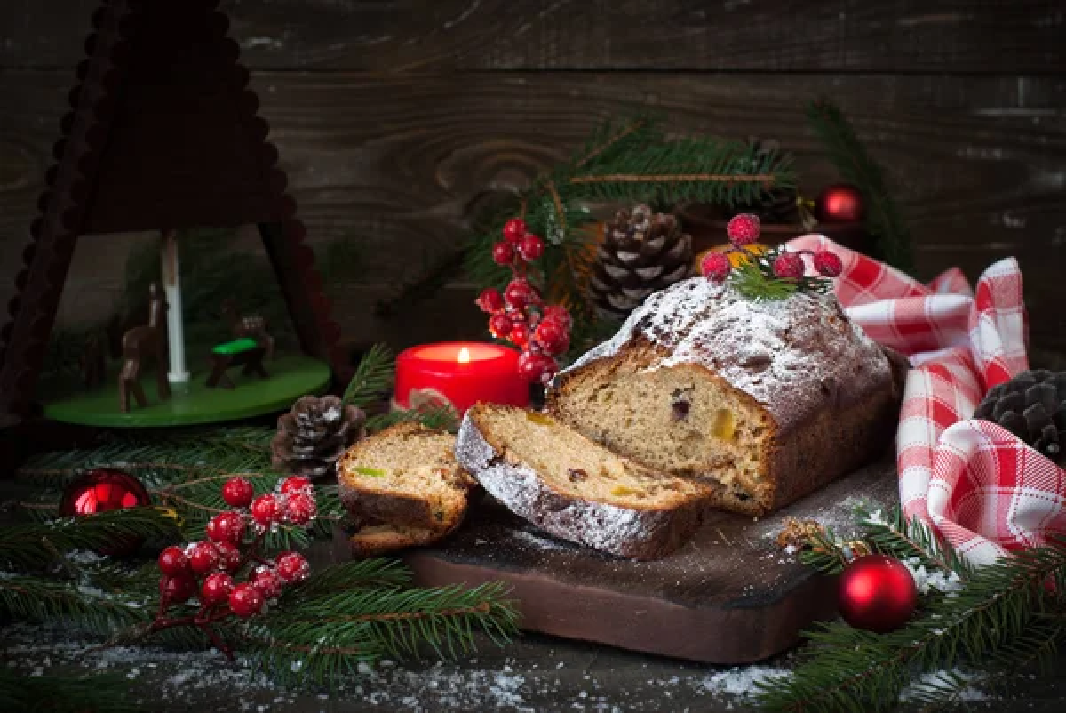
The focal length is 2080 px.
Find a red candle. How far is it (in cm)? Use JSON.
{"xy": [459, 376], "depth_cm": 104.8}
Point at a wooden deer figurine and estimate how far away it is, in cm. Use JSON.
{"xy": [146, 351], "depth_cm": 105.2}
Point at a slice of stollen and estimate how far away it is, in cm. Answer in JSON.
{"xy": [576, 484], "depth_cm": 89.9}
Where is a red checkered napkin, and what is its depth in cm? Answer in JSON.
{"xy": [946, 399], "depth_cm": 100.4}
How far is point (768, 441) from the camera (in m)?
0.922
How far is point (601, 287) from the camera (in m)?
1.119
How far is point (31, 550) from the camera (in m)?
0.904
